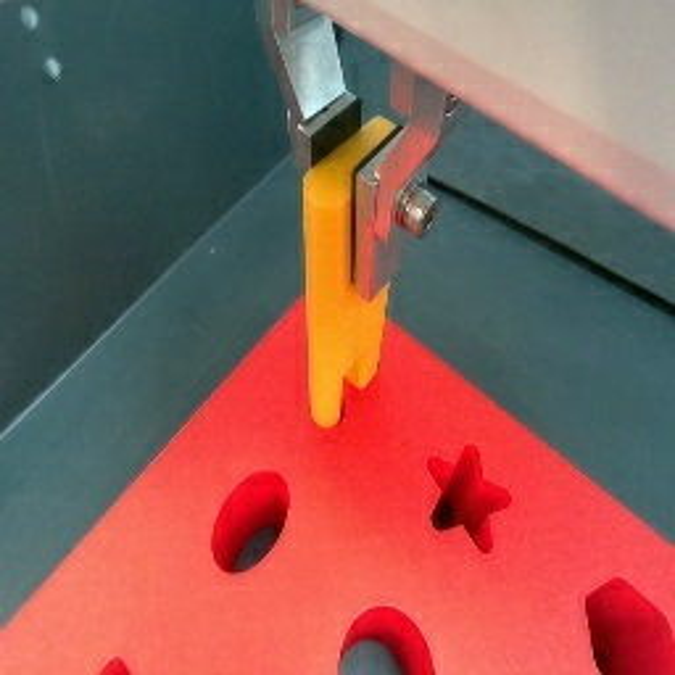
From the viewpoint of this photo, the red block @ column 317, row 528 is 6.8 in away.
As for the surface at column 507, row 370 and the surface at column 584, row 504, the farther away is the surface at column 507, row 370.
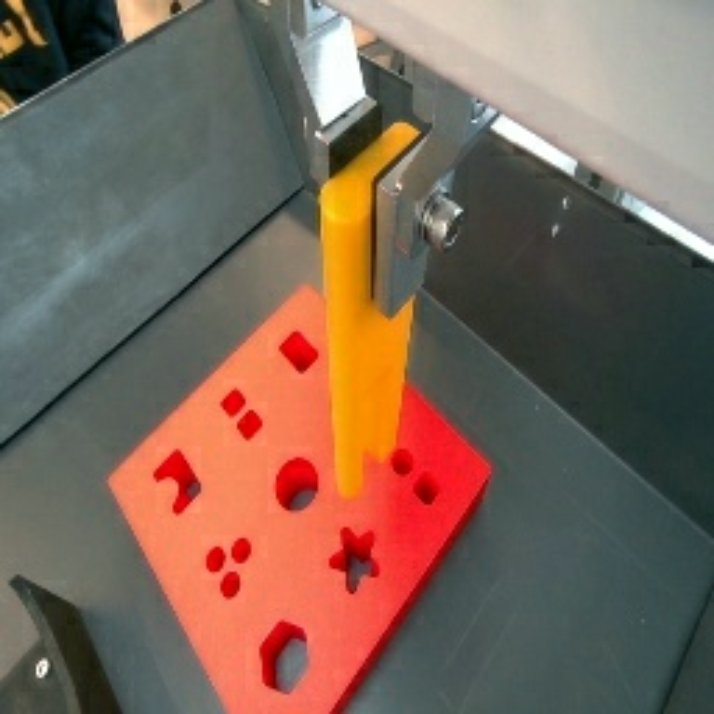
From the viewpoint of this photo, the surface at column 344, row 361 is 6.5 in away.
As for the long slim orange-yellow plastic peg @ column 361, row 338 and the surface at column 584, row 32, the farther away is the long slim orange-yellow plastic peg @ column 361, row 338.
